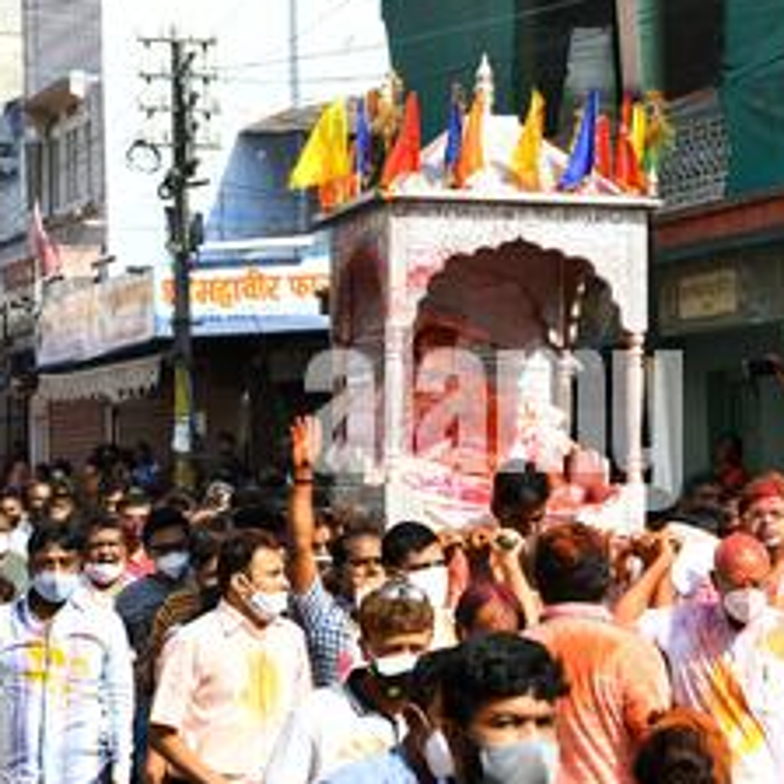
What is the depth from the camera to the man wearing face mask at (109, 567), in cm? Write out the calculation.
Edge pixels: (108, 515), (108, 605)
Actual size across the line of sight ≈ 35.9 cm
Size in the image = 605 − 515 = 90 px
Focal length ≈ 2650 px
Distance = focal length × actual size ÷ size in the image = 2650 × 35.9 ÷ 90 = 1057.1 cm
